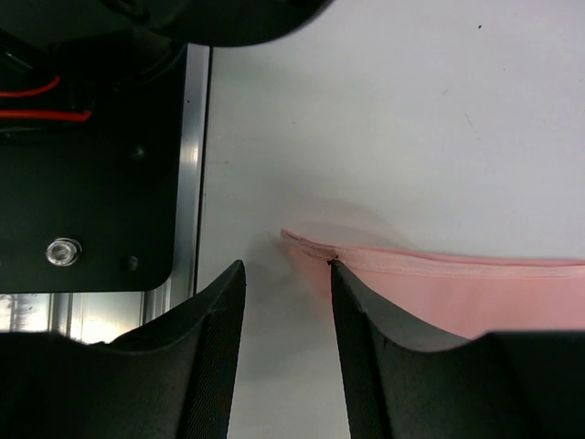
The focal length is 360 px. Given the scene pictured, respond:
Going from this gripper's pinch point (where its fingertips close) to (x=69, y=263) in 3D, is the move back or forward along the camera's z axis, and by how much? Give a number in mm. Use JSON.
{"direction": "back", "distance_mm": 28}

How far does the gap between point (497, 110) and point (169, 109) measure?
208mm

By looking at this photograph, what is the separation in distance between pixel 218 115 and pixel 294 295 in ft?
0.292

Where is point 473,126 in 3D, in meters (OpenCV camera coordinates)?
(0.115, -0.059, 0.222)

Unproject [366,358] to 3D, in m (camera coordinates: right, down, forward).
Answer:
(0.017, 0.031, 0.081)

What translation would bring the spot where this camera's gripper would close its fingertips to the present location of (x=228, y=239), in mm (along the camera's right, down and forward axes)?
(-25, -13, 8)

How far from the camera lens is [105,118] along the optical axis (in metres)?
0.126

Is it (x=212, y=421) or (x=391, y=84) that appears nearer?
(x=212, y=421)

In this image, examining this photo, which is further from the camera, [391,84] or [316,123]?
[391,84]

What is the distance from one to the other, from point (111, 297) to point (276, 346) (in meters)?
0.075

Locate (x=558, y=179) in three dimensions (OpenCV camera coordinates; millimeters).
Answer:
(197, -30, 260)

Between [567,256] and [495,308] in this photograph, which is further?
[567,256]

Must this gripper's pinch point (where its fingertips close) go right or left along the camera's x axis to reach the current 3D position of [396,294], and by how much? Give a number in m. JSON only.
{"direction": "right", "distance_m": 0.060}

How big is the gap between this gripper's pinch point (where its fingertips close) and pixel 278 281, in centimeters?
2.0

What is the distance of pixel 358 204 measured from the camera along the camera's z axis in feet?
0.611

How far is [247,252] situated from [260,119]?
0.199ft

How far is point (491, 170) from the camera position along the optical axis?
229mm

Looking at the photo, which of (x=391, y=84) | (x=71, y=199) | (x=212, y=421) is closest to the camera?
(x=212, y=421)

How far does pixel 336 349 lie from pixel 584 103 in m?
0.274

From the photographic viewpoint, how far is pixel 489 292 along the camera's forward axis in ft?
0.749

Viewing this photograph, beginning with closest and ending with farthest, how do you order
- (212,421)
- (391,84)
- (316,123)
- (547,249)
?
1. (212,421)
2. (316,123)
3. (391,84)
4. (547,249)

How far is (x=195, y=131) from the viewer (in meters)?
0.149

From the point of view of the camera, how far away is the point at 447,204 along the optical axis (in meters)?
0.213

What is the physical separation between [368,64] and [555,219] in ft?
0.615

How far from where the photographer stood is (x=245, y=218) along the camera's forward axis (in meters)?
0.160

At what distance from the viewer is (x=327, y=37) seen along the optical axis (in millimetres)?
177

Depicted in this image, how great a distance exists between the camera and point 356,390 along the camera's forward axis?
0.093 m
